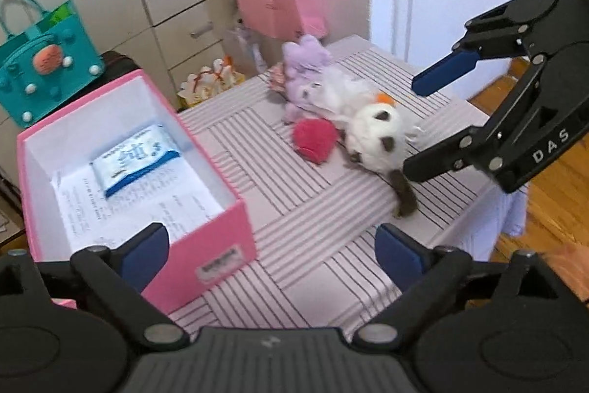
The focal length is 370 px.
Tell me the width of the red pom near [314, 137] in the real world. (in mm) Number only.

58

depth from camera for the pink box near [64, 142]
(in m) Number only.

0.472

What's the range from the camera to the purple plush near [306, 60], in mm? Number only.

472

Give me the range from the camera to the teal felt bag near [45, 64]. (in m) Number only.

0.772

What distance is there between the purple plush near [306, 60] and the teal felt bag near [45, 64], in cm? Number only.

67.8

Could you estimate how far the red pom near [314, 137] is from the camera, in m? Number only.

0.463

